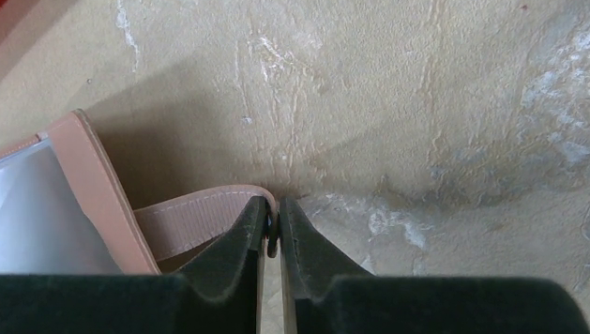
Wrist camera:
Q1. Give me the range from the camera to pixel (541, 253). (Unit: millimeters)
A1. Around 137mm.

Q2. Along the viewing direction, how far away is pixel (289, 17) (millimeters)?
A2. I'd estimate 134mm.

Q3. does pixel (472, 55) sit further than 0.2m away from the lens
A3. no

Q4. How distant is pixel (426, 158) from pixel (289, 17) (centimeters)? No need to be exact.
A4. Roughly 7cm in a straight line.

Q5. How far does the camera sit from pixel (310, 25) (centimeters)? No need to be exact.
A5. About 13cm.

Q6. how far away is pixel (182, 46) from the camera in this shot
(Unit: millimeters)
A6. It's roughly 153mm from the lens.

